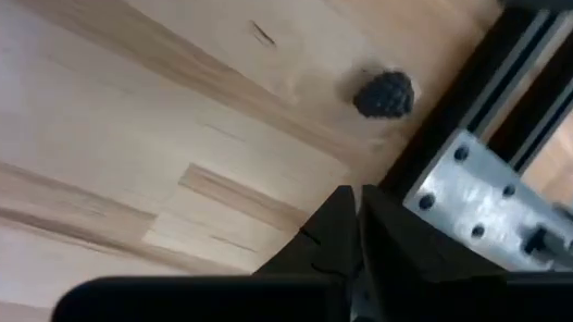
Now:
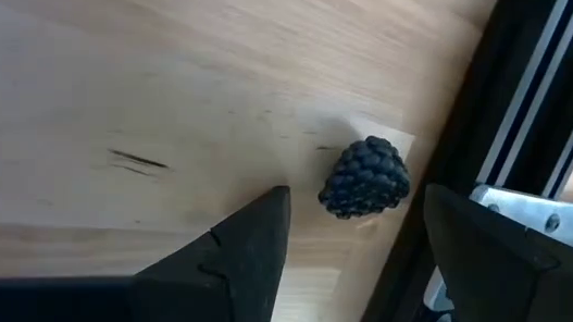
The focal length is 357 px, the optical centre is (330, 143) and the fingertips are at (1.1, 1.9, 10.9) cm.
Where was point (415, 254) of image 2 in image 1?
[410, 163]
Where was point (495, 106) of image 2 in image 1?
[479, 83]
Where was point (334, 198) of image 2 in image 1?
[363, 101]
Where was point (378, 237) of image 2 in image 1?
[384, 153]
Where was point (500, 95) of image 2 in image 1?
[485, 76]
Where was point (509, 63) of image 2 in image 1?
[498, 55]
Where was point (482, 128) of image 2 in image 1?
[468, 97]
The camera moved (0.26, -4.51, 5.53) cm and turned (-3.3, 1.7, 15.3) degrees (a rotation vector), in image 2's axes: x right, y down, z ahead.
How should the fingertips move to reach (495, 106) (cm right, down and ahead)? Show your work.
Same point in image 1: (479, 83)
Lens distortion: small
Corrected for the turn = (479, 83) rotated by (3.3, -1.7, -15.3) degrees = (445, 27)
Parallax in y = 27 − 106 = -79 px
Pixels from centre = 27 − 143 = -116 px
Depth = (focal length × move down − pixels from centre × move ahead) ÷ parallax = (357 × (-4.51) − (-116) × 5.53) ÷ (-79) = (-1610.07 − (-641.48)) ÷ (-79) = -968.59 ÷ (-79) = 12.3 cm
Right of the camera = (x − centre x) × depth ÷ focal length = (495 − 330) × 12.3 ÷ 357 = 5.7 cm
Down from the camera = (y − centre y) × depth ÷ focal length = (106 − 143) × 12.3 ÷ 357 = -1.3 cm
From the fingertips = (right, down, depth) − fingertips = (5.7, -1.3, 12.3) − (1.1, 1.9, 10.9) = (4.6, -3.2, 1.4) cm
Between the fingers? no
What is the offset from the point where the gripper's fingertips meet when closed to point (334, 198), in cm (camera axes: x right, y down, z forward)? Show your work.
Same point in image 1: (363, 101)
Lens distortion: small
Corrected for the turn = (363, 101) rotated by (3.3, -1.7, -15.3) degrees = (338, 74)
Parallax in y = 74 − 198 = -124 px
Pixels from centre = 74 − 143 = -69 px
Depth = (focal length × move down − pixels from centre × move ahead) ÷ parallax = (357 × (-4.51) − (-69) × 5.53) ÷ (-124) = (-1610.07 − (-381.57)) ÷ (-124) = -1228.5 ÷ (-124) = 9.9 cm
Right of the camera = (x − centre x) × depth ÷ focal length = (334 − 330) × 9.9 ÷ 357 = 0.1 cm
Down from the camera = (y − centre y) × depth ÷ focal length = (198 − 143) × 9.9 ÷ 357 = 1.5 cm
From the fingertips = (right, down, depth) − fingertips = (0.1, 1.5, 9.9) − (1.1, 1.9, 10.9) = (-1.0, -0.4, -1.0) cm
Between the fingers? yes
